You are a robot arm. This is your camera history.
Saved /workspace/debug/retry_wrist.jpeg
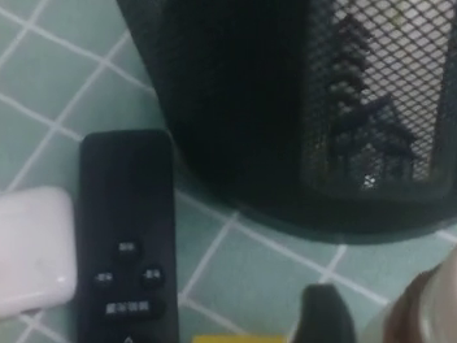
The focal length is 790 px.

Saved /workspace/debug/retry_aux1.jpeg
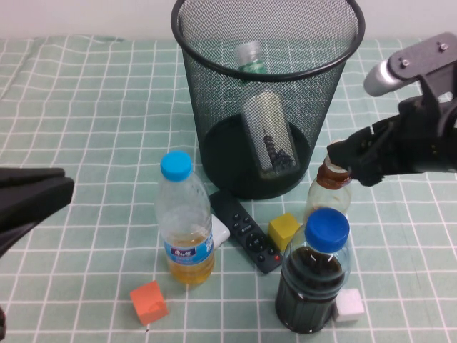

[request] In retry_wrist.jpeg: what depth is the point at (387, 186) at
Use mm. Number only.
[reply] 253
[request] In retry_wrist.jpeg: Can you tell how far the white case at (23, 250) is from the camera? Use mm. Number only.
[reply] 332
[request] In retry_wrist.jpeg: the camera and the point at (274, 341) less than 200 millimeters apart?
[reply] Nope.
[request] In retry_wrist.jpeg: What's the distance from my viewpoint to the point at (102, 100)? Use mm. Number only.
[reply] 386
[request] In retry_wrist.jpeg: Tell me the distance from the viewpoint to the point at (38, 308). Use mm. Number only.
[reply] 336
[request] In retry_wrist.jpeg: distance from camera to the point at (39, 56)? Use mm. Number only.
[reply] 402
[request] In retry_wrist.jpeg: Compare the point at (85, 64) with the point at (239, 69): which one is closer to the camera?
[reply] point at (239, 69)
